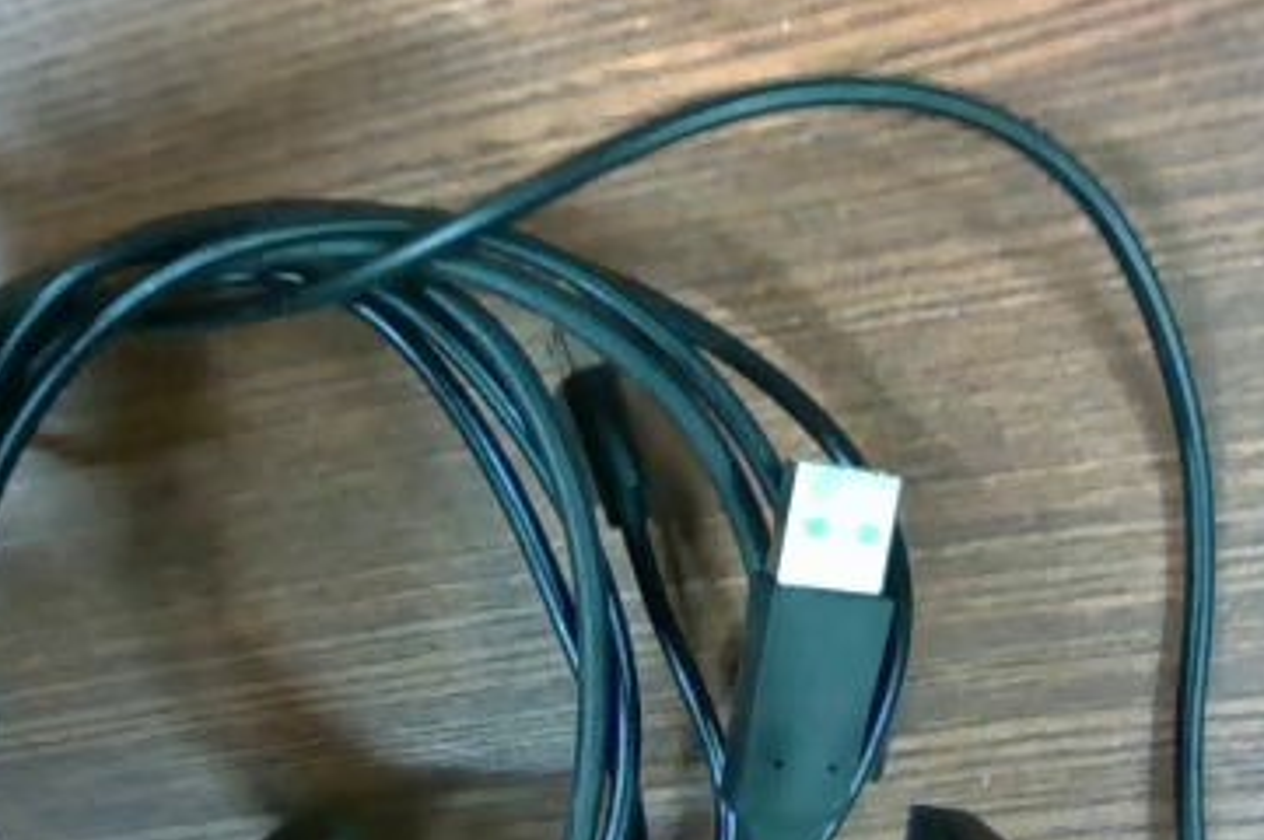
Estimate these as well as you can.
Where in the image do you see a silver plug, and how far from the camera (in centimeters)? (Use "n/a" if it's out of view.)
=> (x=838, y=540), 11.8 cm
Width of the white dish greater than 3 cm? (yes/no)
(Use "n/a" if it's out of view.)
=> n/a
